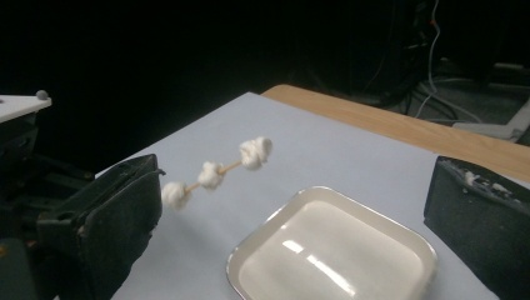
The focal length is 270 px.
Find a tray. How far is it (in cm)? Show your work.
Pixel: (399, 240)
Edges: (240, 243), (428, 243)
Span in pixels = 428 - 240 = 188 px
Real span: about 17.4 cm
Depth = focal length * real span / span in pixels = 270 * 17.4 / 188 = 25.0 cm
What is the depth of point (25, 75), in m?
0.641
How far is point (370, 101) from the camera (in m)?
1.460
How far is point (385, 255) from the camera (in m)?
0.253
